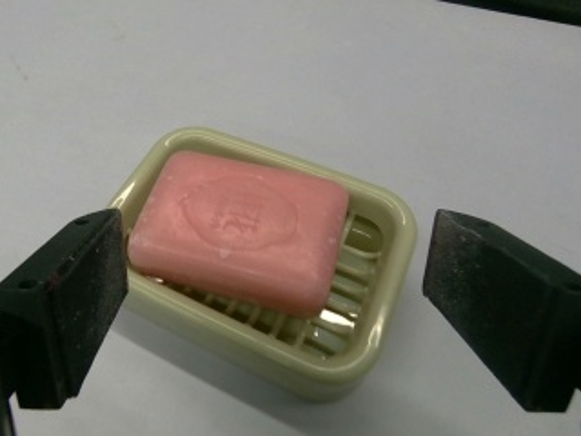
Ignore everything else; how wide is the pink rectangular soap bar? Tell me briefly. Answer: roughly 7.5cm
distance the cream plastic soap dish @ x=380, y=335 and the pink rectangular soap bar @ x=240, y=226
Tell me briefly. Answer: Around 6.2cm, point to point.
